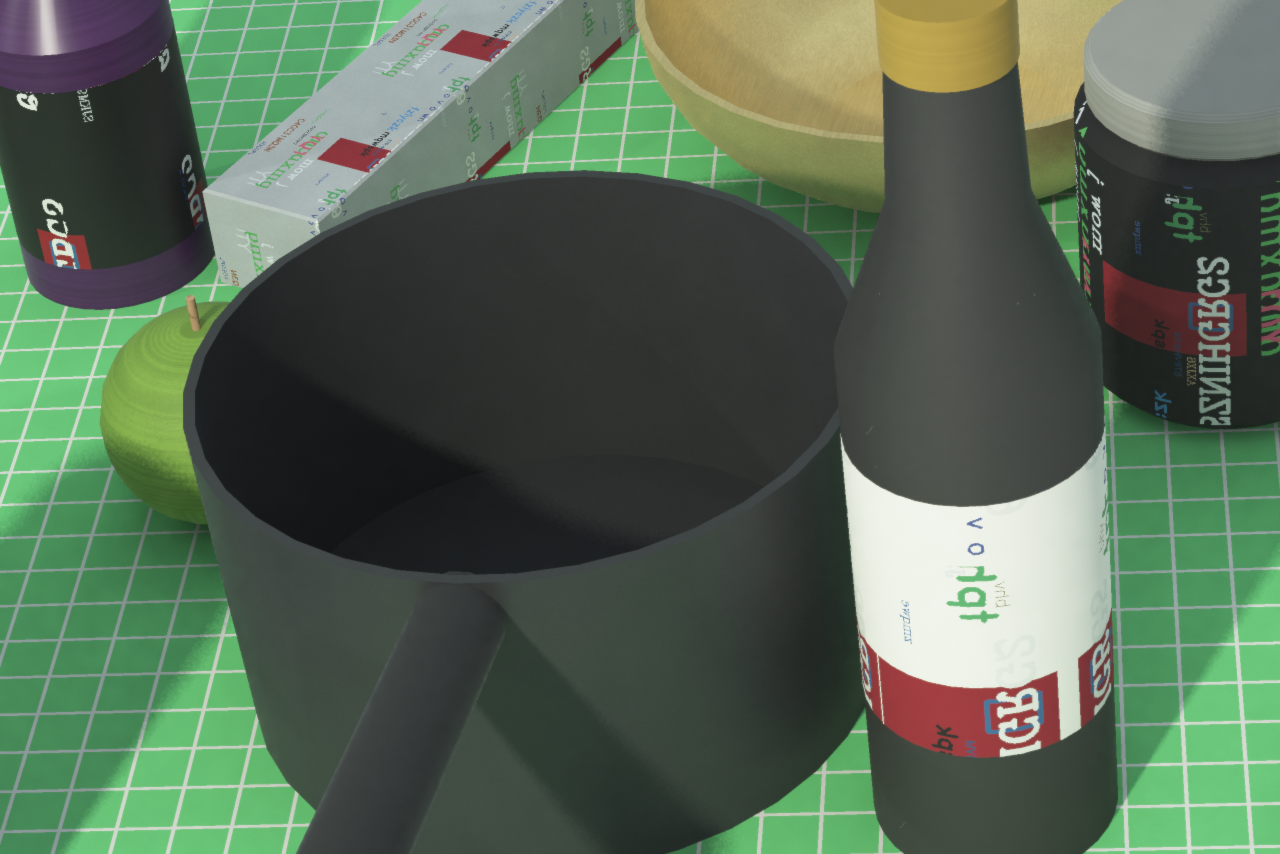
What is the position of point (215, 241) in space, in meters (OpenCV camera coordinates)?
(-0.127, -0.056, 1.130)

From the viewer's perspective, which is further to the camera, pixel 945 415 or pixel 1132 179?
pixel 1132 179

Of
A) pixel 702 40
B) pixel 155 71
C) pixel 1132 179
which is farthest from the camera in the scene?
pixel 702 40

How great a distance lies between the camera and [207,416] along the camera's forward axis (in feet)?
3.099

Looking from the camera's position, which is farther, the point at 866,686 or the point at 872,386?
the point at 866,686

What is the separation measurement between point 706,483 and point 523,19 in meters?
0.212

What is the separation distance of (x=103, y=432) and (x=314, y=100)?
0.167 metres

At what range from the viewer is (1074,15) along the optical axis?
1.190 m

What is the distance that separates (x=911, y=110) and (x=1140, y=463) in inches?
10.09

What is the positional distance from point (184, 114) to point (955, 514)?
369 millimetres

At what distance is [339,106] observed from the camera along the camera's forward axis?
114.8cm

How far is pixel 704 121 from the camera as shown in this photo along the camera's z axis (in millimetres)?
1100

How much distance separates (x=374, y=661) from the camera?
88.9cm

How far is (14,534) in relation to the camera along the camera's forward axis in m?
1.052

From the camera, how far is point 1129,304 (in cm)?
101.6

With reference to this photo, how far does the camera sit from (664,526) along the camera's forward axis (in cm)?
101.8

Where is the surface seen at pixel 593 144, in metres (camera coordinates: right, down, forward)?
(-0.015, -0.089, 1.180)

